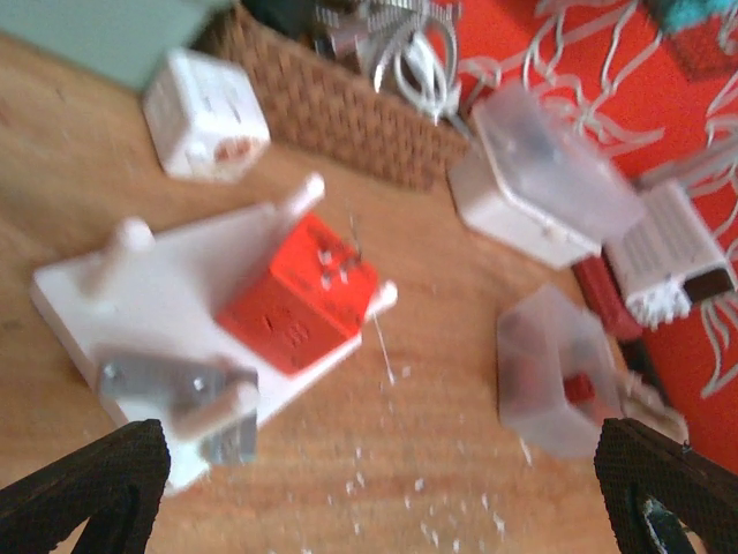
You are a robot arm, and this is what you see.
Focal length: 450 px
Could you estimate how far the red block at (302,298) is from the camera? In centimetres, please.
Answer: 22.3cm
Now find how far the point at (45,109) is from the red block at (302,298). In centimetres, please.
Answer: 19.4cm
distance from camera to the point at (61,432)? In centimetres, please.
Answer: 19.5cm
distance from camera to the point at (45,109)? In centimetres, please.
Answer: 25.9cm
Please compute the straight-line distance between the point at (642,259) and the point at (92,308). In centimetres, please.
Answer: 75.4cm
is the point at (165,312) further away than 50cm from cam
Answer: No
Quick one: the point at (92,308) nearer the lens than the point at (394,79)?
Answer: Yes
